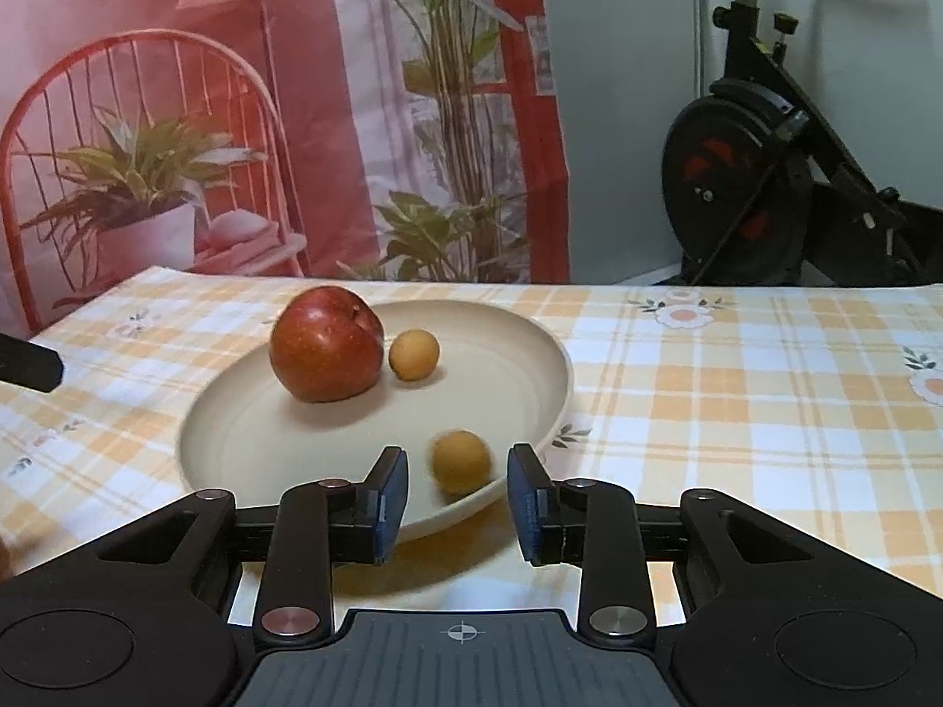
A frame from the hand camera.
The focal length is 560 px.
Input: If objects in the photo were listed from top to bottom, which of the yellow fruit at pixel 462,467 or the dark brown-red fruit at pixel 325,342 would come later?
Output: the yellow fruit
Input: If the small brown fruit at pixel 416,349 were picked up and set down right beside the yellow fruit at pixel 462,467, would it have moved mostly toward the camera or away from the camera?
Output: toward the camera
